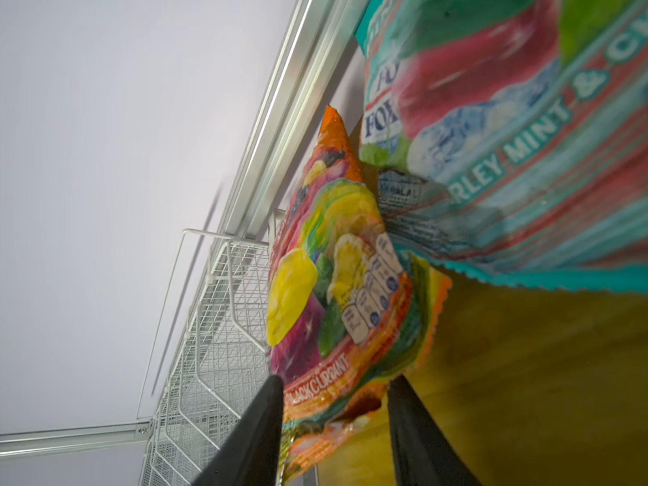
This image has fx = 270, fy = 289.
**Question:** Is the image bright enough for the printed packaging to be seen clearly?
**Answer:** Yes, it is adequately lit

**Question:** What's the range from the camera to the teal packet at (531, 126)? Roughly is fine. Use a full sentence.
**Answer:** The teal packet at (531, 126) has a depth from the camera of 6 centimeters.

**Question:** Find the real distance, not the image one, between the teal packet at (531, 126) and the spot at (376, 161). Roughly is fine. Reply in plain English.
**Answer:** Straight-line distance, the teal packet at (531, 126) to the spot at (376, 161): 5 centimeters.

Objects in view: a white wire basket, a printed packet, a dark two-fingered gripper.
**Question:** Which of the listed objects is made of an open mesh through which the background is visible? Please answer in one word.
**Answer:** Basket

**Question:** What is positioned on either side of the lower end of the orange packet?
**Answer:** The dark gripper fingers

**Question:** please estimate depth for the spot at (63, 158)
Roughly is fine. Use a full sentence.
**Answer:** In this image, the depth of the spot at (63, 158) is roughly 21 centimeters.

